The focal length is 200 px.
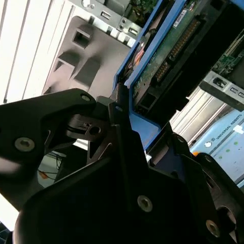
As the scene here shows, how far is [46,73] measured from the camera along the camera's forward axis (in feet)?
1.509

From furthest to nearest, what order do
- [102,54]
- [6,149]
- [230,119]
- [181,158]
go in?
[230,119] → [102,54] → [181,158] → [6,149]

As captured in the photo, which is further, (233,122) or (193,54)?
(233,122)

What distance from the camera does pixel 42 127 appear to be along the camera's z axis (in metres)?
0.085

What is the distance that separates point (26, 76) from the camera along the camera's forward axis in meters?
0.466

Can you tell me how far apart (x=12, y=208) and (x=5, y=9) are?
0.455m

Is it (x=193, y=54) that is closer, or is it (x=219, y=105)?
(x=193, y=54)

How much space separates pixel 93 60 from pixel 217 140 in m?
0.347

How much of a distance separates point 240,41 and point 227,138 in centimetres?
22.5

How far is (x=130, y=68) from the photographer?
0.694 ft

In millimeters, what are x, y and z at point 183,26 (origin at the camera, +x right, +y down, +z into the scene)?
(36, -56, 116)

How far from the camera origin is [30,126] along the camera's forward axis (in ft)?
0.259

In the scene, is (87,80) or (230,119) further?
(230,119)

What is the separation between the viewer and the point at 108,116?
11.3 centimetres

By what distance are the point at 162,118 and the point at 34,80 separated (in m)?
0.417

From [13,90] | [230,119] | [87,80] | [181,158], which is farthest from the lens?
[13,90]

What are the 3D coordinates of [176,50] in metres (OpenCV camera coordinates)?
(0.033, -0.043, 0.120)

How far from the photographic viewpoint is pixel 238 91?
28.1 centimetres

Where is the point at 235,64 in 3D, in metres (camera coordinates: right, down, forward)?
(0.236, -0.120, 0.413)

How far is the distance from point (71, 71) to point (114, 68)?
0.310ft

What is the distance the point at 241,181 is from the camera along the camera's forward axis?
58.0cm

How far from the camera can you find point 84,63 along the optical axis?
1.332ft

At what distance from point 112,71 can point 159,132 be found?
0.330 m
